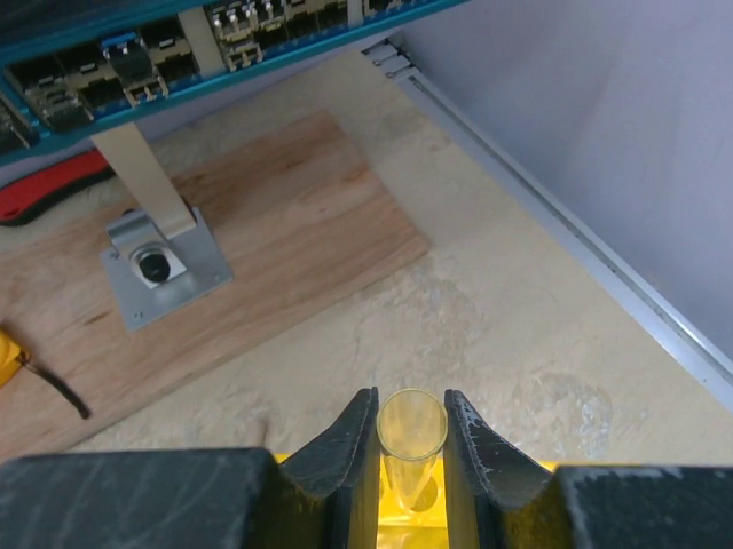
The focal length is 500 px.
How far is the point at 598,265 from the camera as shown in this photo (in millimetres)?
461

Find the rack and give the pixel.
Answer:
(409, 509)

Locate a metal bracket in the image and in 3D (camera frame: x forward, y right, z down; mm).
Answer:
(162, 264), at (441, -171, -8)

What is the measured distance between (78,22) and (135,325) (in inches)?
12.88

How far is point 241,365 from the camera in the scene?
1.450ft

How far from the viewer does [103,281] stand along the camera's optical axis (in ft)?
1.601

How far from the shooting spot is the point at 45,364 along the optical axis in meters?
0.452

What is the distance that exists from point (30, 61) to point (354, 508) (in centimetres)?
18.7

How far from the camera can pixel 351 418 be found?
11.4 cm

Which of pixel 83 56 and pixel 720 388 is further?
pixel 720 388

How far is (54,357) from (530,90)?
503mm

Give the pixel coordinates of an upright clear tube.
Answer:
(411, 420)

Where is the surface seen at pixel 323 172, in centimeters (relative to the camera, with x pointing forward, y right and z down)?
(52.3, -4.3, -10.6)

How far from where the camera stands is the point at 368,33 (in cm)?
23.4

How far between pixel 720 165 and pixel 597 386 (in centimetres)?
19.5

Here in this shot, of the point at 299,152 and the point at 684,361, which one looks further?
the point at 299,152

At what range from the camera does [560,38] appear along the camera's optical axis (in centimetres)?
41.4

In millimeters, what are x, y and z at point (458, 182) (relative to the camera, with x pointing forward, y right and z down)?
(511, 97, -96)

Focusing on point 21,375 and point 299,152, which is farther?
point 299,152

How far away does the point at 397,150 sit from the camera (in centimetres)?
54.3
